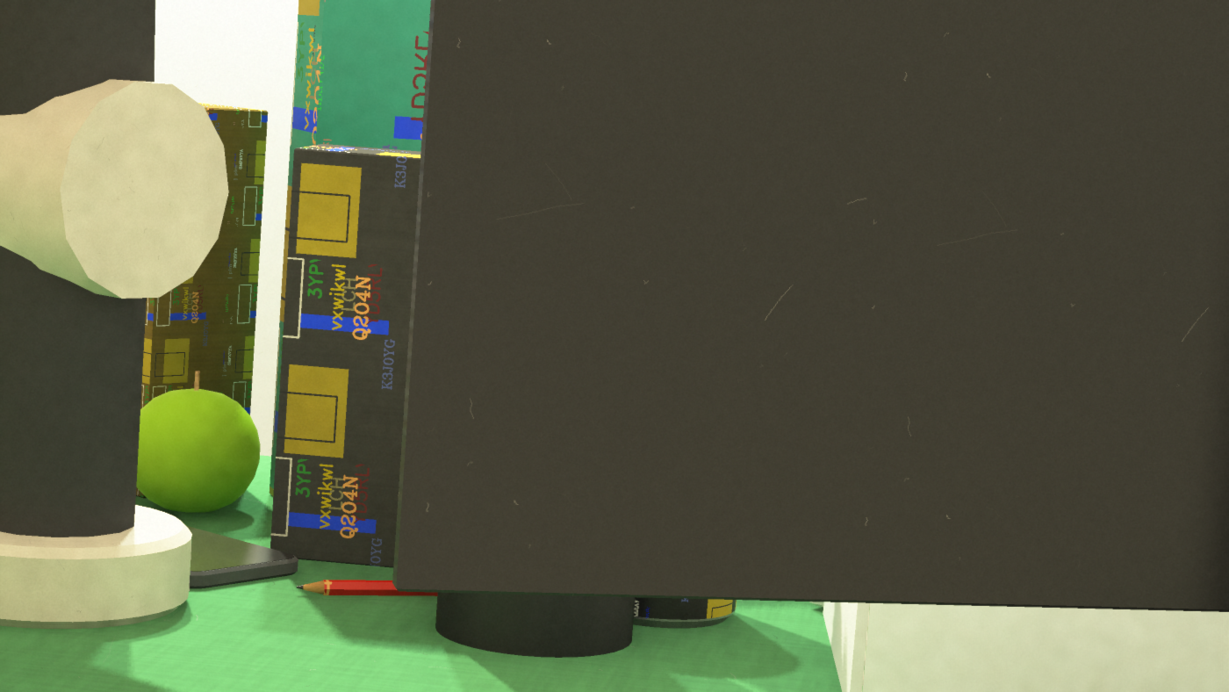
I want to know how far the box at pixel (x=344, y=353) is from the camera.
123 centimetres
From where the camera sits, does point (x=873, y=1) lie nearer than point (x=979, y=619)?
yep
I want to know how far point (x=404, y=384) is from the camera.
123 centimetres
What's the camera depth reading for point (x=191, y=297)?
137 centimetres
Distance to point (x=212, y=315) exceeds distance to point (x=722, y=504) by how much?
61 centimetres
